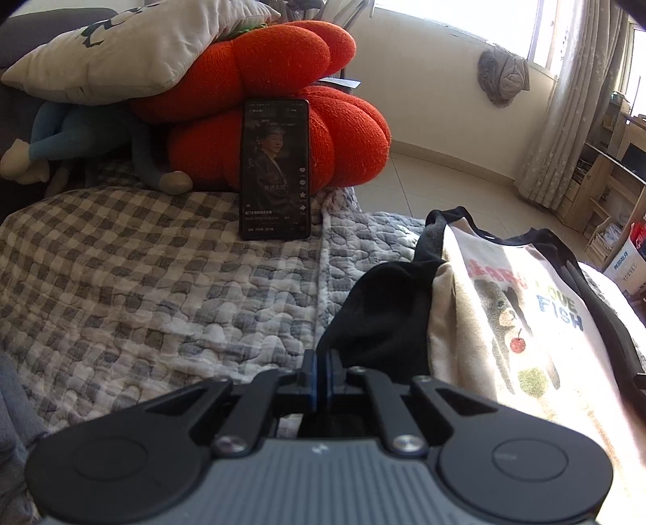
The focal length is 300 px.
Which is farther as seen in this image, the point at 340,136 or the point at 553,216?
the point at 553,216

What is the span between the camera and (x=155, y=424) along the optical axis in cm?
6.1

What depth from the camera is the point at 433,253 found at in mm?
261

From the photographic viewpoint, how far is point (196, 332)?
0.694 ft

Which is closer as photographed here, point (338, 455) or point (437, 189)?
point (338, 455)

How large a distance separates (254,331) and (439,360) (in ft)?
0.451

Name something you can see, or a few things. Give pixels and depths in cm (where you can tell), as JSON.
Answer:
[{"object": "grey checked quilt", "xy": [161, 291], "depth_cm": 23.6}, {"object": "cream shirt", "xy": [504, 323], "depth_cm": 23.8}, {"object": "phone", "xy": [275, 170], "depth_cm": 29.8}, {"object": "orange pumpkin cushion", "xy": [282, 72], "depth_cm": 29.5}, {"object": "pale pillow", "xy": [133, 44]}]

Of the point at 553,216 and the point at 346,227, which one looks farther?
the point at 553,216

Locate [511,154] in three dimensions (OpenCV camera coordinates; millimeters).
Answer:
(1471, -992, 1801)

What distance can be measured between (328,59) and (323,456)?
16.74 inches

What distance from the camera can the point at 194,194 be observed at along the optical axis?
1.082 ft

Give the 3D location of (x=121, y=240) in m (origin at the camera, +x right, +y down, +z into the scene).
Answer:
(-0.214, -0.048, 0.274)

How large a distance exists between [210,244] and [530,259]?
1.271 feet

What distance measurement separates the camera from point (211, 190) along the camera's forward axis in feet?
1.164

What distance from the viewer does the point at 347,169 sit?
0.362 meters

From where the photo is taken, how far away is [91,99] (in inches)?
9.55

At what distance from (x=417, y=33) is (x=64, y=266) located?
2211mm

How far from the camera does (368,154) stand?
0.362 meters
